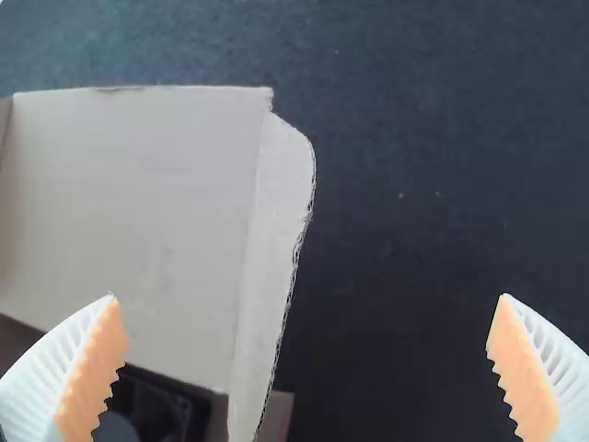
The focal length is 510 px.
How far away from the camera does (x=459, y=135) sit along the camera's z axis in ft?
1.04

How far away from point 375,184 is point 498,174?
0.08 metres

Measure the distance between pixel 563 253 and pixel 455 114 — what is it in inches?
4.70

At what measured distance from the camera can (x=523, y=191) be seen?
29.6 cm

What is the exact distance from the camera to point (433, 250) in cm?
29.5

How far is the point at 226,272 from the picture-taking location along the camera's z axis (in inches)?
7.93

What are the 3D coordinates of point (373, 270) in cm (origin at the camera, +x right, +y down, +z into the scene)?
(4.2, 2.3, 29.9)

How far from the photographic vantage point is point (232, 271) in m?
0.20

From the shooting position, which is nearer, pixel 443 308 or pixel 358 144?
pixel 443 308

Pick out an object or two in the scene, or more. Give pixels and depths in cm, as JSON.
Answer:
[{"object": "fan", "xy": [147, 409], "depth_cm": 26.4}, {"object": "lid", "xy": [147, 203], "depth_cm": 21.3}]

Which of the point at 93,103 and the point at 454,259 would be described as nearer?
the point at 93,103

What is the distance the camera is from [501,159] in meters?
0.30

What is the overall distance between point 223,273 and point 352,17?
0.855 ft

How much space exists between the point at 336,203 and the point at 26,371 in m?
0.24

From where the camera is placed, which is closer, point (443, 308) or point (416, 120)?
point (443, 308)

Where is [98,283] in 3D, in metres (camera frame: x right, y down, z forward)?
(-0.092, 0.023, 0.215)

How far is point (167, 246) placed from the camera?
0.684 feet

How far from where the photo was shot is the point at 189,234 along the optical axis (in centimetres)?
20.7
